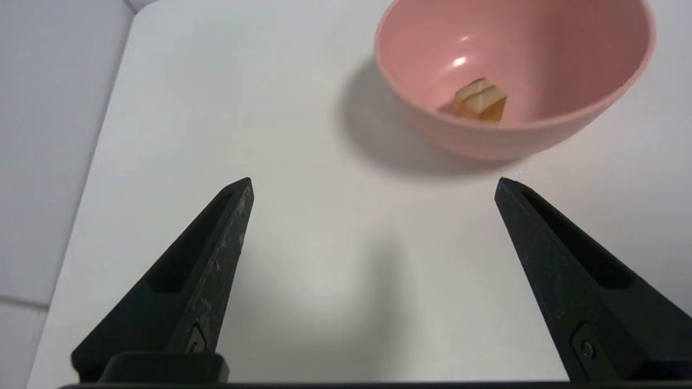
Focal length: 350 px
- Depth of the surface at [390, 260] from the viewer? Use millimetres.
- about 223 mm
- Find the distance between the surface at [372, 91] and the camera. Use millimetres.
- about 297 mm
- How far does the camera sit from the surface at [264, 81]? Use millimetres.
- about 334 mm
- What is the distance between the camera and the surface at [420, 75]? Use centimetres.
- about 26.2 cm
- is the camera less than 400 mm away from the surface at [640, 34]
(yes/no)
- yes
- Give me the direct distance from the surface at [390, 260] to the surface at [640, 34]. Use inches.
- about 7.1 in
